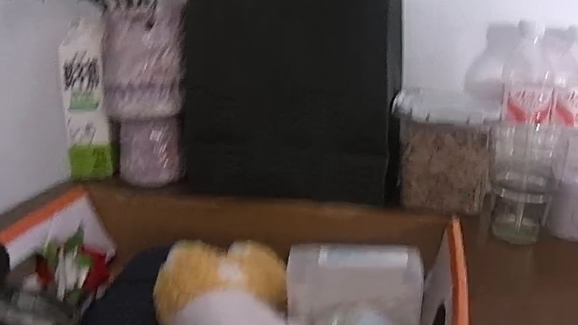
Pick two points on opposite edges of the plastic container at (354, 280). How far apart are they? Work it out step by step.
Physical span ≈ 8.3 cm
Opposite edges: (289, 293), (421, 305)
Span in the image = √((421 − 289)² + (305 − 293)²) = 133 px
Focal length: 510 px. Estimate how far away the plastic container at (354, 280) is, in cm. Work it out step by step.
Distance from the camera = focal length × physical span ÷ span in the image = 510 × 8.3 ÷ 133 = 31.8 cm
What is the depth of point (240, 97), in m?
0.593
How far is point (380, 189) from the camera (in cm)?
57.9
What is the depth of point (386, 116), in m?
0.545
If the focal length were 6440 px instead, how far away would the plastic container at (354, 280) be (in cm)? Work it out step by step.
Distance from the camera = focal length × physical span ÷ span in the image = 6440 × 8.3 ÷ 133 = 401.9 cm
